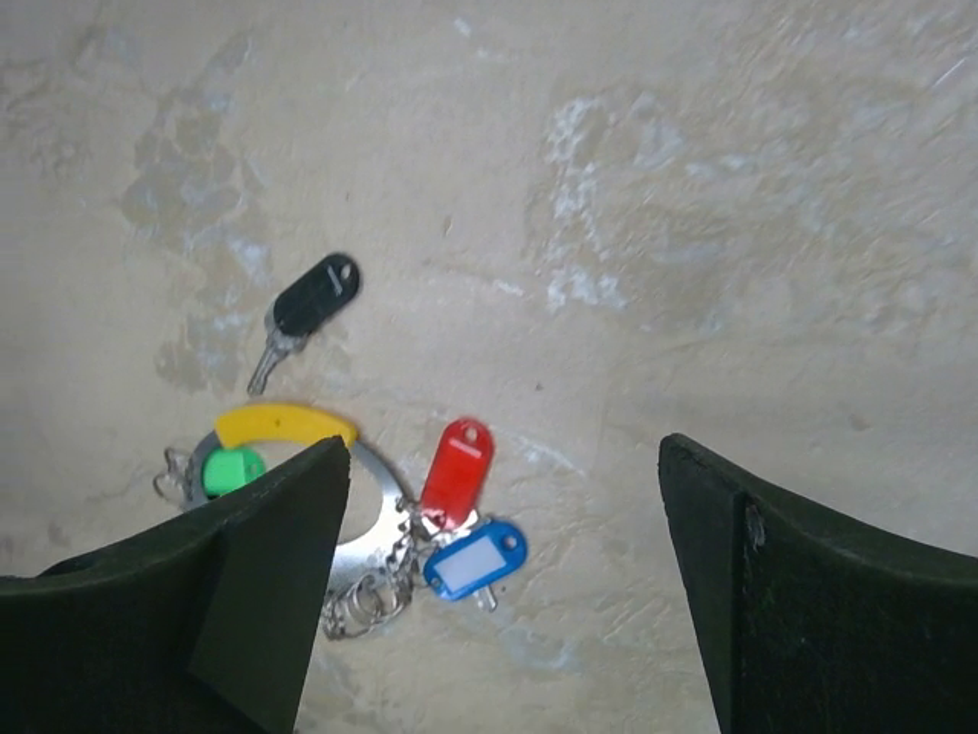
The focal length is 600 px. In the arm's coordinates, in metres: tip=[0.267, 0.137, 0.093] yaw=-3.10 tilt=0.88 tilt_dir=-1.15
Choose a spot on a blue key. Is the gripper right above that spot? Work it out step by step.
Blue key: at (463, 566)
Going straight down, the gripper lands at: (587, 398)
Gap right in the picture ≈ -0.052 m
Gap up in the picture ≈ -0.073 m
Picture right, in the arm's axes = (cos(yaw), sin(yaw)) = (cos(-3.10), sin(-3.10)) = (-0.999, -0.042)
Picture up, in the arm's axes = (-sin(yaw), cos(yaw)) = (0.042, -0.999)
Move = gap right × picture right + gap up × picture up = -0.052 × (-0.999, -0.042) + (-0.073) × (0.042, -0.999) = (0.049, 0.075) m
Goal = tip + move = (0.267, 0.137) + (0.049, 0.075) = (0.316, 0.212) m
Distance to move = √(0.049² + 0.075²) = 0.090 m
Lined up (within 0.02 m)? 0.090 ≥ 0.02, so no
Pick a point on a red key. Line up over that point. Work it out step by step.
Red key: at (463, 457)
Going straight down, the gripper lands at: (587, 398)
Gap right in the picture ≈ -0.051 m
Gap up in the picture ≈ -0.026 m
Picture right, in the arm's axes = (cos(yaw), sin(yaw)) = (cos(-3.10), sin(-3.10)) = (-0.999, -0.042)
Picture up, in the arm's axes = (-sin(yaw), cos(yaw)) = (0.042, -0.999)
Move = gap right × picture right + gap up × picture up = -0.051 × (-0.999, -0.042) + (-0.026) × (0.042, -0.999) = (0.050, 0.028) m
Goal = tip + move = (0.267, 0.137) + (0.050, 0.028) = (0.317, 0.165) m
Distance to move = √(0.050² + 0.028²) = 0.057 m
Lined up already (within 0.02 m)? 0.057 ≥ 0.02, so no
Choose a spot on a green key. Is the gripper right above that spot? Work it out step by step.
Green key: at (229, 467)
Going straight down, the gripper lands at: (587, 398)
Gap right in the picture ≈ -0.180 m
Gap up in the picture ≈ -0.043 m
Picture right, in the arm's axes = (cos(yaw), sin(yaw)) = (cos(-3.10), sin(-3.10)) = (-0.999, -0.042)
Picture up, in the arm's axes = (-sin(yaw), cos(yaw)) = (0.042, -0.999)
Move = gap right × picture right + gap up × picture up = -0.180 × (-0.999, -0.042) + (-0.043) × (0.042, -0.999) = (0.178, 0.051) m
Goal = tip + move = (0.267, 0.137) + (0.178, 0.051) = (0.445, 0.188) m
Distance to move = √(0.178² + 0.051²) = 0.185 m
Lined up (within 0.02 m)? 0.185 ≥ 0.02, so no
